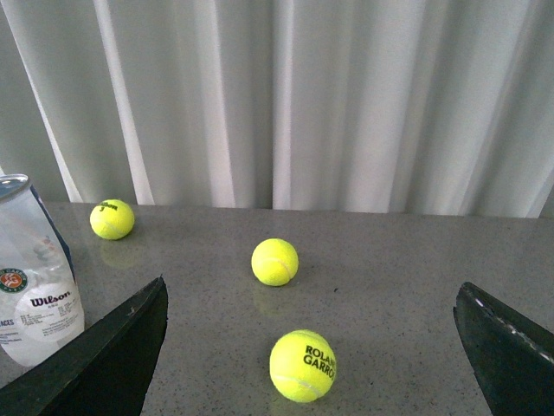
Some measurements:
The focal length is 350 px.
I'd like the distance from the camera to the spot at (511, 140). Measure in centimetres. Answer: 65.2
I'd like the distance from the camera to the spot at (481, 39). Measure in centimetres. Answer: 54.5
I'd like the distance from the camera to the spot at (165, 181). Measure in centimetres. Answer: 71.4
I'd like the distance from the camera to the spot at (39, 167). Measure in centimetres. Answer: 71.2
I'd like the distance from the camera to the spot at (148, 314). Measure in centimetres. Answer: 8.5
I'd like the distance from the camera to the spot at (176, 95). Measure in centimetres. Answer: 63.0
